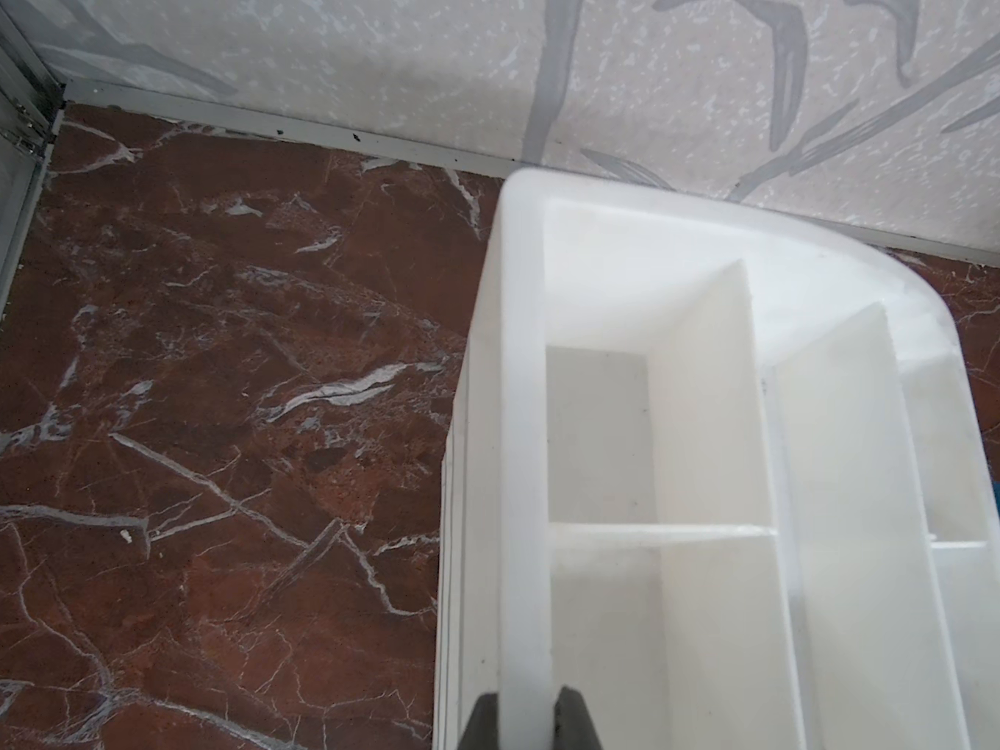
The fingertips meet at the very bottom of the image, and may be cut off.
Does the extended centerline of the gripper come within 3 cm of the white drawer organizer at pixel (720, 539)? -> No
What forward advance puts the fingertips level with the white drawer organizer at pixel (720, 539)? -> Approx. 5 cm
